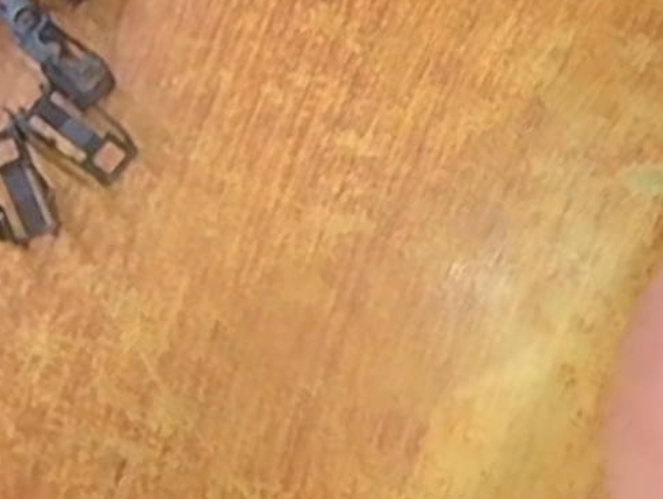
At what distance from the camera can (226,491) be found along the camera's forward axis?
27.6cm

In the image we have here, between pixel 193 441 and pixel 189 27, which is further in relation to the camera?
pixel 189 27

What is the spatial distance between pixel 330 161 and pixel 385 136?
2.0 centimetres

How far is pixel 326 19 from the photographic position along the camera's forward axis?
12.49 inches

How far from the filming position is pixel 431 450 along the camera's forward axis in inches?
10.90

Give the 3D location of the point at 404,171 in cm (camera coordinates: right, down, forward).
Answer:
(2.4, -2.5, 30.1)

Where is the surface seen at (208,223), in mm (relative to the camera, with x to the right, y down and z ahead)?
(-40, -8, 300)

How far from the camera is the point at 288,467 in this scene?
277 mm

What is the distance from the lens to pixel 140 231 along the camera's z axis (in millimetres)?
301

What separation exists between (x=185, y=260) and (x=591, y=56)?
0.493 feet

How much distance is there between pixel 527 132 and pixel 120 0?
5.73 inches

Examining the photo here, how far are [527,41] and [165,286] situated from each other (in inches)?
5.71

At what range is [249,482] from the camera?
0.28 m

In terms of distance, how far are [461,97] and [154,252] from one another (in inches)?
4.45

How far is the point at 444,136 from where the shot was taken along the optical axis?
0.995 ft

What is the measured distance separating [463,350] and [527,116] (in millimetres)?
81

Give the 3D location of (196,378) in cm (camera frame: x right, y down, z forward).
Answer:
(-4.3, 4.1, 28.7)

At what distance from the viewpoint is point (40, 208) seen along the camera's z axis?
30.6cm

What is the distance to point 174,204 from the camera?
30.3 cm

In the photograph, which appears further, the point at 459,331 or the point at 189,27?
the point at 189,27
